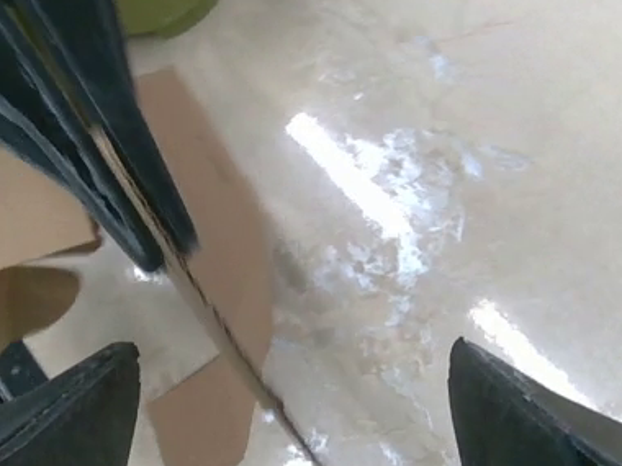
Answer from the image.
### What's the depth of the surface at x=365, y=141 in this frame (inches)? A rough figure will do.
17 in

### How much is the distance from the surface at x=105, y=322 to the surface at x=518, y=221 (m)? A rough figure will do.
0.28 m

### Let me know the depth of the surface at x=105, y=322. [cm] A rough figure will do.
45 cm

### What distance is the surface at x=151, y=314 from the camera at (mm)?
439 mm

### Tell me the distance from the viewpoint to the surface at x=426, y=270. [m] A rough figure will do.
0.41 m

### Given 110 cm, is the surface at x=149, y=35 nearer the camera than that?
yes

